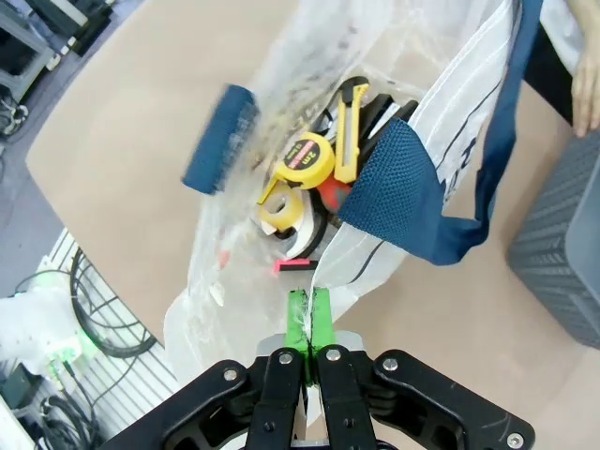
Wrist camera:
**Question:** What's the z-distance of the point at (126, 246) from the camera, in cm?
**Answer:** Roughly 42.8 cm from the viewpoint.

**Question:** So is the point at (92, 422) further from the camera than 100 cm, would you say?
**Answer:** No.

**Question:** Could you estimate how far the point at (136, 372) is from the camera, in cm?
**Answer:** It's 54.8 cm away.

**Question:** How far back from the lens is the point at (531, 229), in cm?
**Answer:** It's roughly 33.1 cm from the lens.

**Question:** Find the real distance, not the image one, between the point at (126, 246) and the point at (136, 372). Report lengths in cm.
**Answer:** It comes to 28.1 cm.

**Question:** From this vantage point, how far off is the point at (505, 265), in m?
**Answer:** It's about 0.367 m away.

